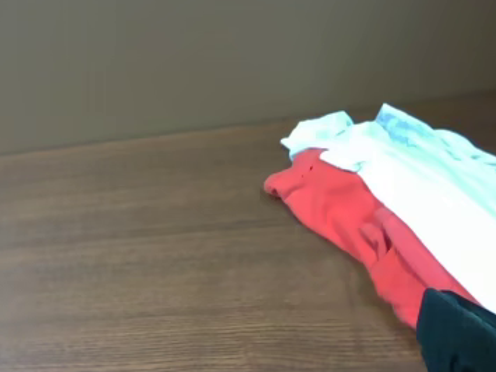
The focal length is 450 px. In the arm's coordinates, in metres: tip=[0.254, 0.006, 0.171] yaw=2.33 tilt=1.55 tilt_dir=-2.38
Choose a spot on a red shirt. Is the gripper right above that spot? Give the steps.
Red shirt: pixel (344, 209)
Going straight down, the gripper lands: below the picture
Gap right in the picture: about 0.091 m
Gap up in the picture: about 0.263 m
Picture right, in the arm's axes = (cos(yaw), sin(yaw)) = (cos(2.33), sin(2.33)) = (-0.688, 0.725)
Picture up, in the arm's axes = (-sin(yaw), cos(yaw)) = (-0.725, -0.688)
Move = gap right * picture right + gap up * picture up = 0.091 * (-0.688, 0.725) + 0.263 * (-0.725, -0.688) = (-0.253, -0.115) m
New position = tip + move = (0.254, 0.006) + (-0.253, -0.115) = (0.001, -0.109) m
Length of the move = sqrt((-0.253)^2 + (-0.115)^2) = 0.278 m
Lined up (within 0.02 m)? 0.278 >= 0.02, so no
